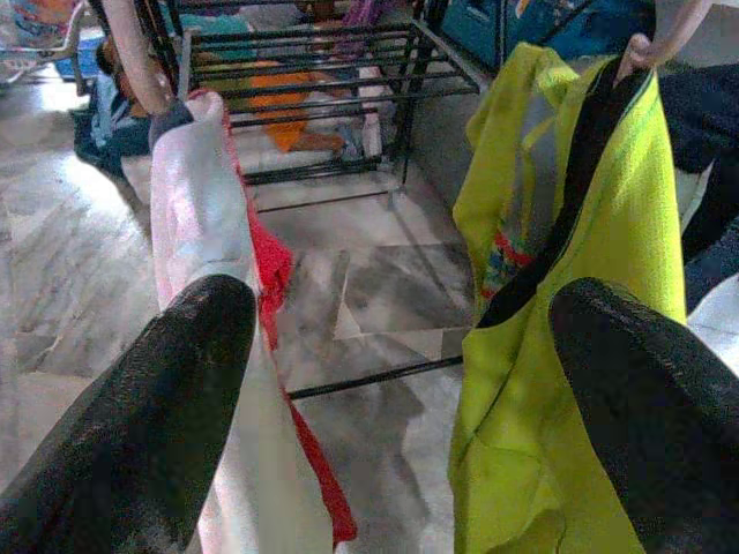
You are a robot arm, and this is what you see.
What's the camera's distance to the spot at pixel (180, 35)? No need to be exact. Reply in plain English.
The spot at pixel (180, 35) has a depth from the camera of 87cm.
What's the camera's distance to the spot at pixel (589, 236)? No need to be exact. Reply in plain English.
The spot at pixel (589, 236) has a depth from the camera of 23cm.
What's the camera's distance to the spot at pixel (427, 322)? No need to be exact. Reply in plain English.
The spot at pixel (427, 322) has a depth from the camera of 101cm.
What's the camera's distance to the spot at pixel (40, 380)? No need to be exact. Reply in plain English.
The spot at pixel (40, 380) has a depth from the camera of 89cm.
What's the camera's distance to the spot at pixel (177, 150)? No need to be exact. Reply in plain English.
The spot at pixel (177, 150) has a depth from the camera of 19cm.
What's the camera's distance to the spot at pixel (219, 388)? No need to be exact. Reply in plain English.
The spot at pixel (219, 388) has a depth from the camera of 8cm.
